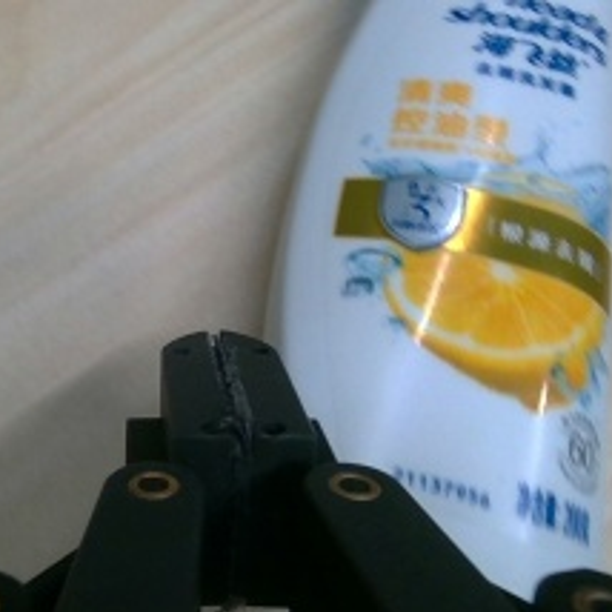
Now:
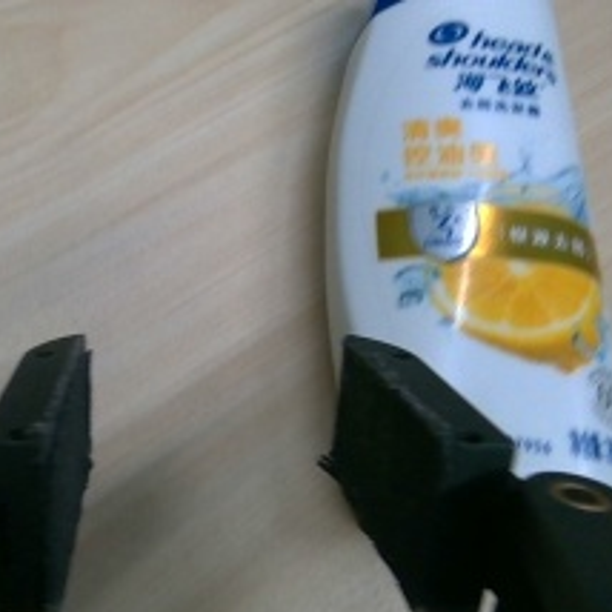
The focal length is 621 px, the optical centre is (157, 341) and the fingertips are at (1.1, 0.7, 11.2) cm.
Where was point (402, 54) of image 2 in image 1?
[421, 3]
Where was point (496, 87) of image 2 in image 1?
[526, 55]
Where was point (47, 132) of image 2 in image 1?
[12, 137]
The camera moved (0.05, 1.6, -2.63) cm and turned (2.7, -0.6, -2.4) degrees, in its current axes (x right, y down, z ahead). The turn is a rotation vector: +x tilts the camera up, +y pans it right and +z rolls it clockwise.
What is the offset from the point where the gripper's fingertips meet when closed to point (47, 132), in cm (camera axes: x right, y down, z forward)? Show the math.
In image 1: (12, 137)
Lens distortion: small
Without the rotation = (12, 137) rotated by (-2.7, 0.6, 2.4) degrees = (29, 164)
Parallax in y = 164 - 132 = 32 px
Pixels from centre = 164 - 341 = -177 px
Depth = (focal length * move down - pixels from centre * move ahead) / parallax = (621 * 1.6 - (-177) * (-2.63)) / 32 = (993.6 - 465.51) / 32 = 528.09 / 32 = 16.5 cm
Right of the camera = (x - centre x) * depth / focal length = (47 - 157) * 16.5 / 621 = -2.9 cm
Down from the camera = (y - centre y) * depth / focal length = (132 - 341) * 16.5 / 621 = -5.6 cm
Offset = (right, down, depth) - fingertips = (-2.9, -5.6, 16.5) - (1.1, 0.7, 11.2) = (-4.0, -6.3, 5.3) cm
Between the fingers? no
